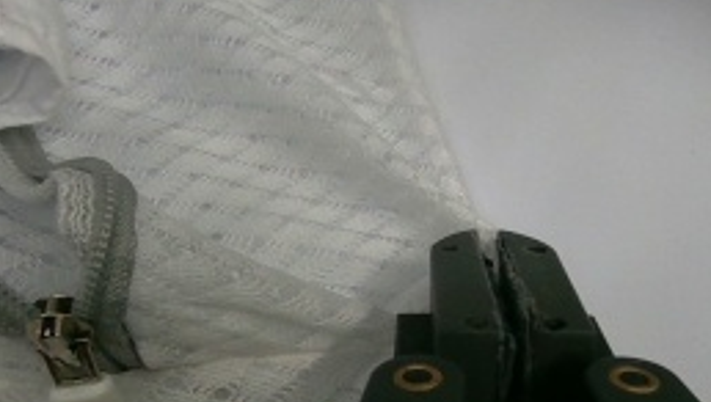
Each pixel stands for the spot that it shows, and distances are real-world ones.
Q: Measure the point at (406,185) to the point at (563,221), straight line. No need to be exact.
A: about 4 centimeters
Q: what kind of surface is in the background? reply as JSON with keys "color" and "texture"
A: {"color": "light grey-white", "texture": "plain and smooth"}
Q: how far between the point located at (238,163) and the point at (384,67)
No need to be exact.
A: about 4 centimeters
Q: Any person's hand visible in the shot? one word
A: No
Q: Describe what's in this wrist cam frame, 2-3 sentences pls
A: A black two-finger gripper at the lower right is pinching the edge of a white, openwork-patterned fabric item. The fabric fills most of the left and centre, with a grey zipper and a shiny metal zipper pull at the lower left. The background on the right is a plain pale surface.
